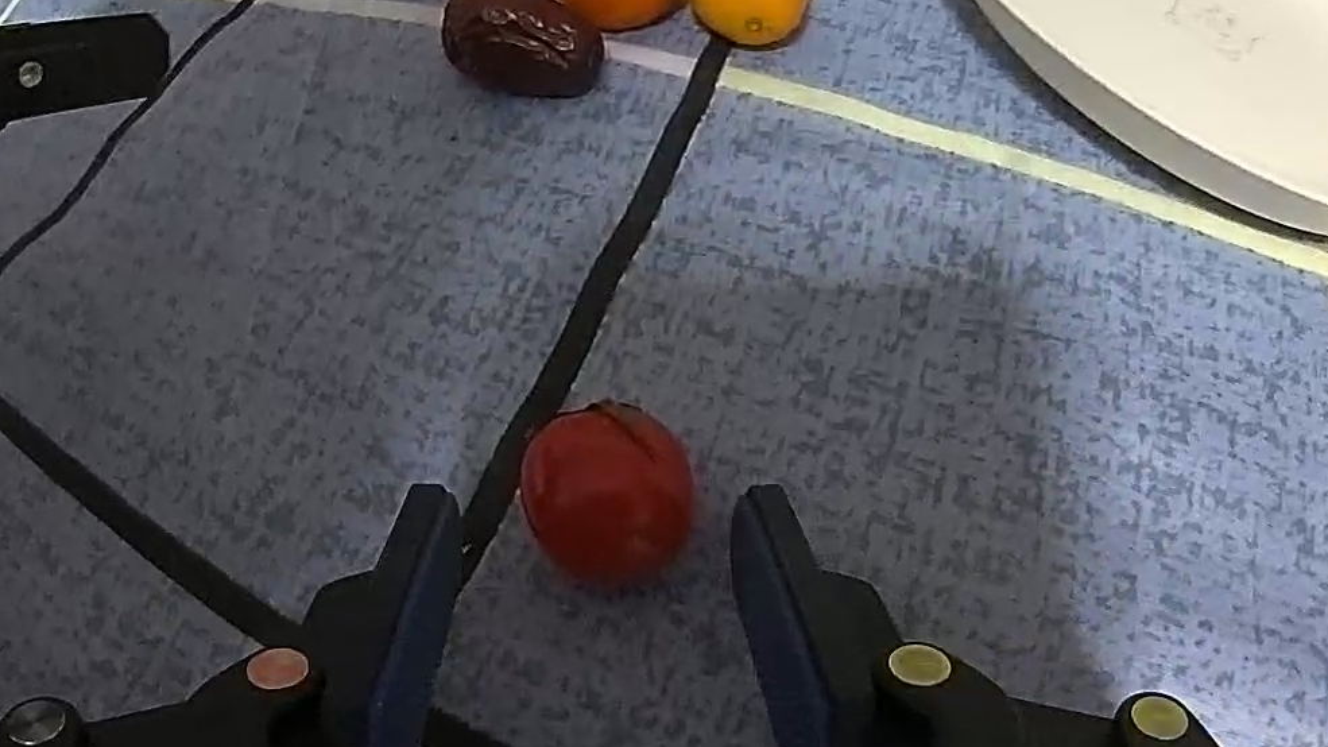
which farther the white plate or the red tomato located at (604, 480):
white plate
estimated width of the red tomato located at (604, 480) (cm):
2.5
